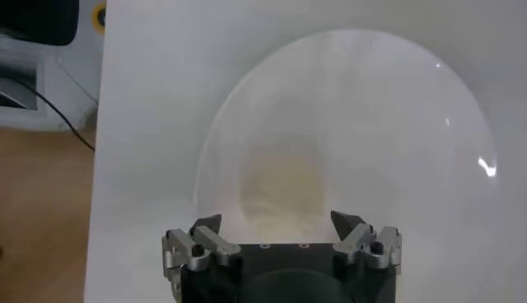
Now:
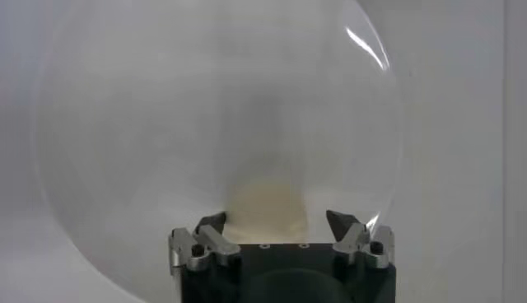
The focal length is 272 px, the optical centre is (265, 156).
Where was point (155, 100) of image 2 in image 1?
[284, 157]
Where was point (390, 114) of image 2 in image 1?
[486, 192]
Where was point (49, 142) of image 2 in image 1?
[205, 185]
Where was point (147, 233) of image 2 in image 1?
hidden
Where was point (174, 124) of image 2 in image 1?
[296, 179]
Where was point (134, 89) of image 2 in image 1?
[270, 146]
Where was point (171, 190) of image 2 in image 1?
[285, 235]
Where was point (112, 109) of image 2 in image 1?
[251, 161]
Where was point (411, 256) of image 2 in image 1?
out of view
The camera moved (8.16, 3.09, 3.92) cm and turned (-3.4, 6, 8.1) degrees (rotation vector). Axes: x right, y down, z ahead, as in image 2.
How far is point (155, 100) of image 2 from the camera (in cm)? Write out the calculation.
In image 1: (284, 157)
Lens distortion: small
Without the rotation = (284, 157) rotated by (3.4, -6, -8.1) degrees = (254, 140)
Shift in x = 254 − 155 = 99 px
Pixels from centre = 254 − 265 = -11 px
Depth = (focal length × move right − pixels from centre × move ahead) / shift = (272 × 8.16 − (-11) × 3.92) / 99 = (2219.52 − (-43.12)) / 99 = 2262.64 / 99 = 22.9 cm
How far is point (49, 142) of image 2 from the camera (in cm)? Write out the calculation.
In image 1: (205, 185)
Lens distortion: small
Without the rotation = (205, 185) rotated by (3.4, -6, -8.1) degrees = (179, 180)
Shift in x = 179 − 49 = 130 px
Pixels from centre = 179 − 265 = -86 px
Depth = (focal length × move right − pixels from centre × move ahead) / shift = (272 × 8.16 − (-86) × 3.92) / 130 = (2219.52 − (-337.12)) / 130 = 2556.64 / 130 = 19.7 cm
